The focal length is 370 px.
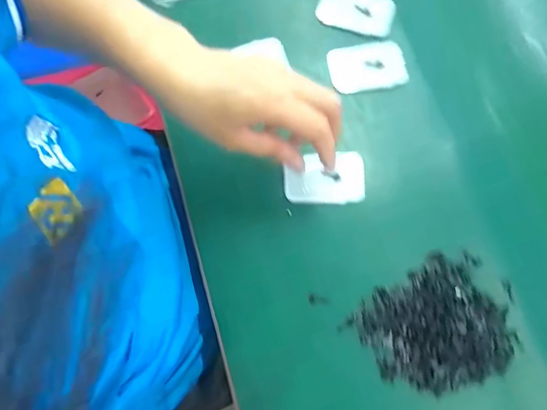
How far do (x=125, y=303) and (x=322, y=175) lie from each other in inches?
7.65

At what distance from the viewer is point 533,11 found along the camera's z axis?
0.388m

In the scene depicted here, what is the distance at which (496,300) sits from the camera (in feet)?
1.013

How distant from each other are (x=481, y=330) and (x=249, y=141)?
234 millimetres

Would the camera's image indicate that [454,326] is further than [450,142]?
No

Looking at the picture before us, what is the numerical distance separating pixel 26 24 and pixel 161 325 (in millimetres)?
252

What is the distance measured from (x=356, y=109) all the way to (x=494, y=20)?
0.181 meters

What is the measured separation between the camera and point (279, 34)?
1.269ft

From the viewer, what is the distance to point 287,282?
378mm

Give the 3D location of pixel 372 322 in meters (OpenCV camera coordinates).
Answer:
(0.082, 0.097, 0.309)

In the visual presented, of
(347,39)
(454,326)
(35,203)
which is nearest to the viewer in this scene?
(35,203)

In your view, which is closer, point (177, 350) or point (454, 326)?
point (454, 326)

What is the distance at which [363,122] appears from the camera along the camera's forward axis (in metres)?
0.349

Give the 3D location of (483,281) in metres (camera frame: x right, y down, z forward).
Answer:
(0.177, 0.065, 0.316)

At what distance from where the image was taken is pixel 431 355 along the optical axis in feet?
0.966

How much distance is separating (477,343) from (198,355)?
9.72 inches

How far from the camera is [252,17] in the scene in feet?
1.259

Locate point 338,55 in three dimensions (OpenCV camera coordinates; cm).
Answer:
(6.3, -14.5, 36.4)

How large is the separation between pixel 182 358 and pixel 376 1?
0.392 metres

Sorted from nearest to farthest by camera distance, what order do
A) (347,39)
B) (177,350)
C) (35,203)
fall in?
(35,203)
(177,350)
(347,39)

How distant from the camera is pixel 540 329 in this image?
414mm

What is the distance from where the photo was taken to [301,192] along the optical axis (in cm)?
33.4
